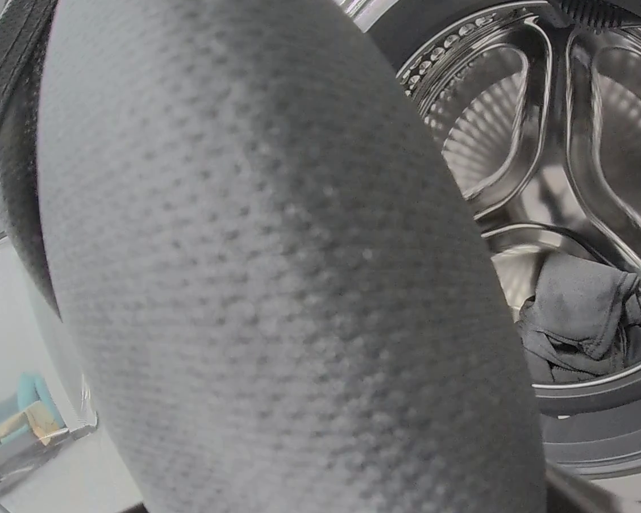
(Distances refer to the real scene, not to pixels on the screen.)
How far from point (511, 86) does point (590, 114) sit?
116mm

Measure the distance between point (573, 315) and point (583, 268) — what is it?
0.065 m

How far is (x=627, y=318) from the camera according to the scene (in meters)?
0.188

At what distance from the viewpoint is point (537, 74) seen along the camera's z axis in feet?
0.994

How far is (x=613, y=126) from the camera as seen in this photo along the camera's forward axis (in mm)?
247

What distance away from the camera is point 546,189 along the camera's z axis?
1.041 feet

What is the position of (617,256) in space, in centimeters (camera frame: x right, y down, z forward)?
(37.3, -1.6, 26.0)

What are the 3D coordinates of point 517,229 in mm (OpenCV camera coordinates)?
(275, -46, 360)

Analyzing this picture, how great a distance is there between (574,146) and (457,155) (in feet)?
0.548

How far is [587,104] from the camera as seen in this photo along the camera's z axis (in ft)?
0.854

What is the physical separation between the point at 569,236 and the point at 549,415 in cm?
25.3

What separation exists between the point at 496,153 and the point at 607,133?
0.503 feet

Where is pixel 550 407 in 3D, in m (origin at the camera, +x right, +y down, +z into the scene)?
(0.181, 0.117, 0.168)

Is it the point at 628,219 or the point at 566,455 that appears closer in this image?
the point at 566,455

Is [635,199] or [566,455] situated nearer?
[566,455]

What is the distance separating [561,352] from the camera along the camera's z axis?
0.208 metres

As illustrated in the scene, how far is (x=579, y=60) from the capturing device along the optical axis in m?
0.257

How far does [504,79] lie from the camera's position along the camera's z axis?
1.113 ft

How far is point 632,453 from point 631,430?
14 millimetres

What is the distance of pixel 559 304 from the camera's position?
22.6 centimetres
